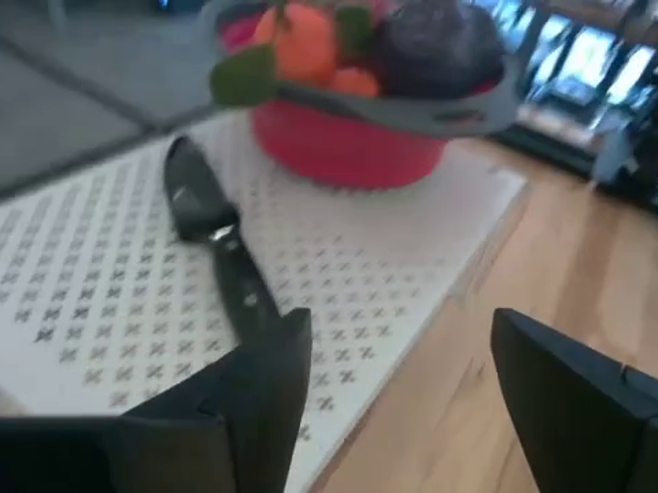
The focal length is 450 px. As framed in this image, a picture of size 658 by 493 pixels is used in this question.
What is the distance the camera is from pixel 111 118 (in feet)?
7.20

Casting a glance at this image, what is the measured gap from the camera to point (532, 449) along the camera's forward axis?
82mm

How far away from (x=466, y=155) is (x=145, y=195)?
23.6cm

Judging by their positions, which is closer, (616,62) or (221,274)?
(221,274)

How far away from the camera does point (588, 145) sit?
664 millimetres

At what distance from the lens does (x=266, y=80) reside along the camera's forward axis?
215mm

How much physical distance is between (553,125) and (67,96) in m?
2.36

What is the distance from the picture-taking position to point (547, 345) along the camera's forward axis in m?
0.08

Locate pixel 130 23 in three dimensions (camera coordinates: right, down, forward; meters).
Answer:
(-1.322, -1.497, 3.105)

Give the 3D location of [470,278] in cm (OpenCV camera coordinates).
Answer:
(14.6, 3.3, 44.3)

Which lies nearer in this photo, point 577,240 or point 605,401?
point 605,401

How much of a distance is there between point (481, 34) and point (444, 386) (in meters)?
0.26

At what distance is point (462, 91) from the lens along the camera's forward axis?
8.98 inches

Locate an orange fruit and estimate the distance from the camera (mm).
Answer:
(305, 40), 222 mm

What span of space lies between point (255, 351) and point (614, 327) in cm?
44.8

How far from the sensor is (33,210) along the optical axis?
9.99 inches

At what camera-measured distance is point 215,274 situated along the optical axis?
22.5 centimetres

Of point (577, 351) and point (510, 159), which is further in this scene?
point (510, 159)
